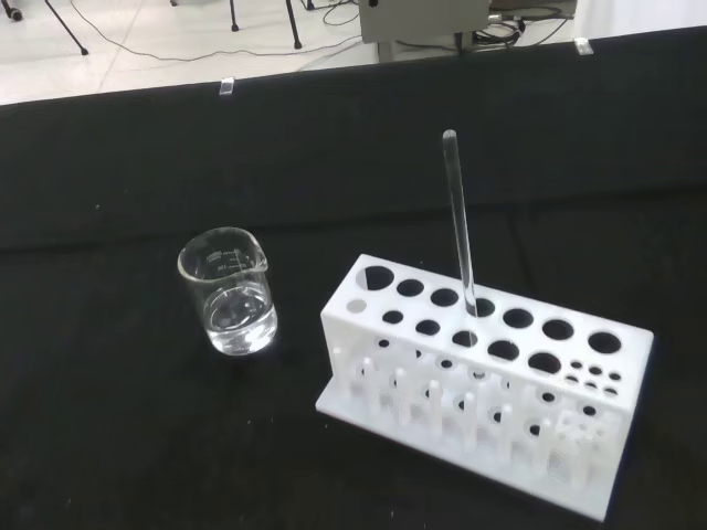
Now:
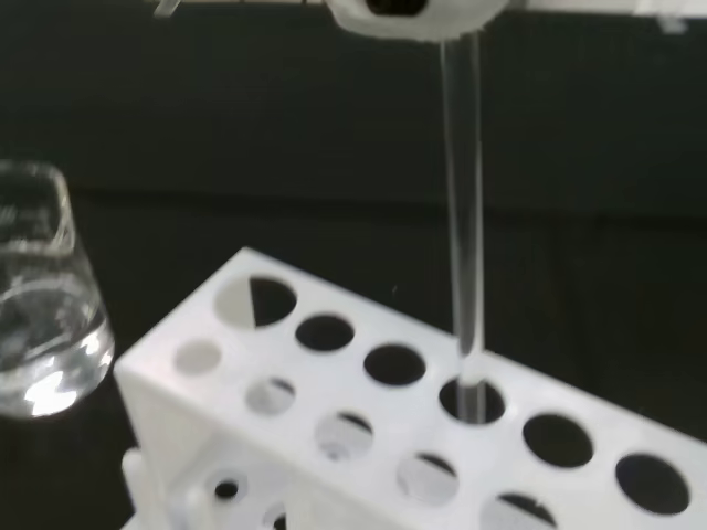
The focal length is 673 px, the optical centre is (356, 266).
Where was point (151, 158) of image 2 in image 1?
[255, 203]
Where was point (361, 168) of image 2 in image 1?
[387, 190]
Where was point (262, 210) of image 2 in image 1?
[332, 227]
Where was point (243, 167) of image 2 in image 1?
[313, 200]
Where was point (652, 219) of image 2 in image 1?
[568, 197]
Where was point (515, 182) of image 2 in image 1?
[483, 185]
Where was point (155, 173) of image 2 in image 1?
[261, 213]
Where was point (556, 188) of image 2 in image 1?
[509, 185]
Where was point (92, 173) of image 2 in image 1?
[223, 219]
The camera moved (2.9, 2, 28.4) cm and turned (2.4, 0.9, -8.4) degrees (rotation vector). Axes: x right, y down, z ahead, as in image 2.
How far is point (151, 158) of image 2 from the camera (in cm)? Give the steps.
In image 1: (255, 203)
Lens distortion: small
Without the rotation = (255, 203) rotated by (-2.4, -0.9, 8.4) degrees = (253, 216)
Parallax in x = 253 - 151 = 102 px
Pixels from centre = 253 - 356 = -103 px
Depth = (focal length × move right - pixels from centre × move ahead) / parallax = (673 × 2.9 - (-103) × 28.4) / 102 = (1951.7 - (-2925.2)) / 102 = 4876.9 / 102 = 47.8 cm
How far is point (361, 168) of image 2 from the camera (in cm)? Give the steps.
In image 1: (387, 190)
Lens distortion: small
Without the rotation = (387, 190) rotated by (-2.4, -0.9, 8.4) degrees = (385, 223)
Parallax in y = 223 - 168 = 55 px
Pixels from centre = 223 - 266 = -43 px
Depth = (focal length × move down - pixels from centre × move ahead) / parallax = (673 × 2 - (-43) × 28.4) / 55 = (1346 - (-1221.2)) / 55 = 2567.2 / 55 = 46.7 cm
